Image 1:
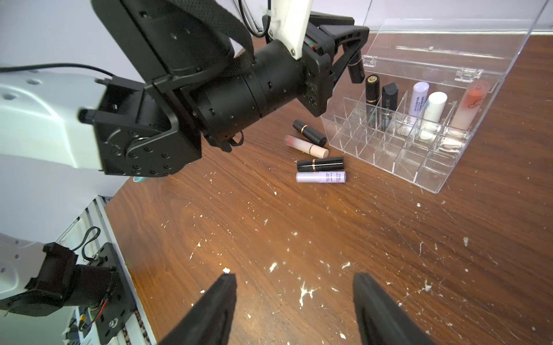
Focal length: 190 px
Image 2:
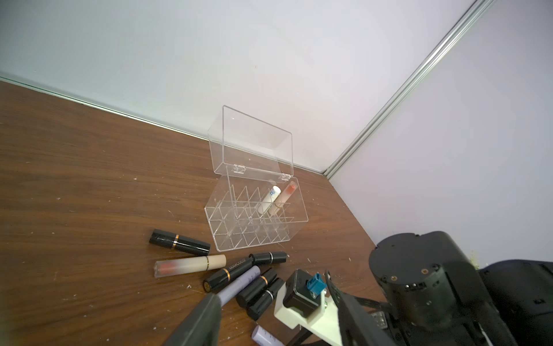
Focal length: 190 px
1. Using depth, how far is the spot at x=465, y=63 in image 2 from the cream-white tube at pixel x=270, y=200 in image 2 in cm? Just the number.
73.5
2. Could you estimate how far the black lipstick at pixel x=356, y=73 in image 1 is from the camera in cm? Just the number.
27.3
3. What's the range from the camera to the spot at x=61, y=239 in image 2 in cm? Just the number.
22.0
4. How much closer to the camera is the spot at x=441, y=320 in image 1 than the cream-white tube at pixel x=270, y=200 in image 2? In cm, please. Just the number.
22.2
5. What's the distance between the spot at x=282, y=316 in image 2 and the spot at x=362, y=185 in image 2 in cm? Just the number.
70.1
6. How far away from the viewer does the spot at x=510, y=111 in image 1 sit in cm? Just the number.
27.9
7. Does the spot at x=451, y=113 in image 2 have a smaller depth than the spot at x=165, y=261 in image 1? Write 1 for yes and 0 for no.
0
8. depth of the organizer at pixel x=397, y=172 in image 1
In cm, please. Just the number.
28.9
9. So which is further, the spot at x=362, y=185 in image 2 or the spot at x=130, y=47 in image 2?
spot at x=362, y=185 in image 2
